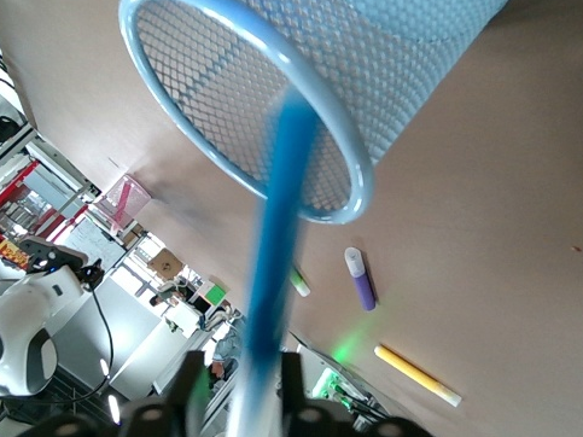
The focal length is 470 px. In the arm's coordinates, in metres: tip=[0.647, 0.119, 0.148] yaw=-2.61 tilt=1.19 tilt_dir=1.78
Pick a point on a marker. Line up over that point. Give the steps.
Marker: at (279, 233)
Where the gripper would land: (456, 99)
Gap right in the image ≈ -0.011 m
Gap up in the image ≈ 0.058 m (measured parallel to the ground, though from here the point appears below the landing spot)
Image right, in the arm's axes = (cos(yaw), sin(yaw)) = (cos(-2.61), sin(-2.61)) = (-0.862, -0.507)
Image up, in the arm's axes = (-sin(yaw), cos(yaw)) = (0.507, -0.862)
Move = gap right × image right + gap up × image up = -0.011 × (-0.862, -0.507) + 0.058 × (0.507, -0.862) = (0.039, -0.044) m
New position = tip + move = (0.647, 0.119) + (0.039, -0.044) = (0.686, 0.075) m
Distance to move = √(0.039² + (-0.044)²) = 0.059 m
Already lined up (within 0.02 m)? 0.059 ≥ 0.02, so no
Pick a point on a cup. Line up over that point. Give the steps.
Cup: at (371, 39)
Where the gripper would land: (456, 99)
Gap right in the image ≈ -0.019 m
Gap up in the image ≈ 0.086 m
Image right, in the arm's axes = (cos(yaw), sin(yaw)) = (cos(-2.61), sin(-2.61)) = (-0.862, -0.507)
Image up, in the arm's axes = (-sin(yaw), cos(yaw)) = (0.507, -0.862)
Move = gap right × image right + gap up × image up = -0.019 × (-0.862, -0.507) + 0.086 × (0.507, -0.862) = (0.060, -0.064) m
New position = tip + move = (0.647, 0.119) + (0.060, -0.064) = (0.707, 0.055) m
Distance to move = √(0.060² + (-0.064)²) = 0.088 m
Already lined up (within 0.02 m)? 0.088 ≥ 0.02, so no
